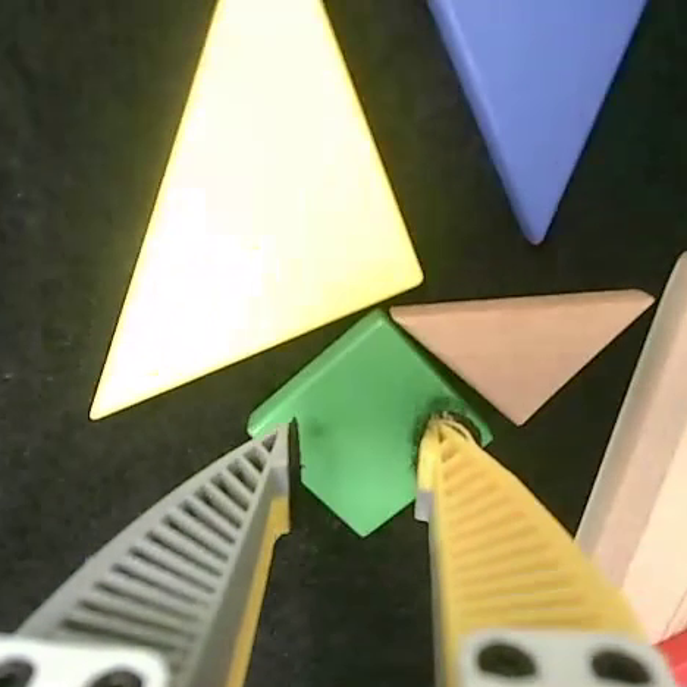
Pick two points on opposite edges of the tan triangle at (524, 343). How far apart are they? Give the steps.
Physical span ≈ 2.4 cm
Opposite edges: (521, 296), (530, 416)
Span in the image = sqrt((530 - 521)^2 + (416 - 296)^2) = 120 px
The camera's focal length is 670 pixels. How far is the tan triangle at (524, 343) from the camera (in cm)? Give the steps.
Distance = focal length * physical span / span in the image = 670 * 2.4 / 120 = 13.4 cm
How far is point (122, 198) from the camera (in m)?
0.121
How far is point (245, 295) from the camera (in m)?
0.121
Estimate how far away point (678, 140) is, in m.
0.120
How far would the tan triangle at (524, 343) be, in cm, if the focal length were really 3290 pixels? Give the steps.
Distance = focal length * physical span / span in the image = 3290 * 2.4 / 120 = 65.8 cm
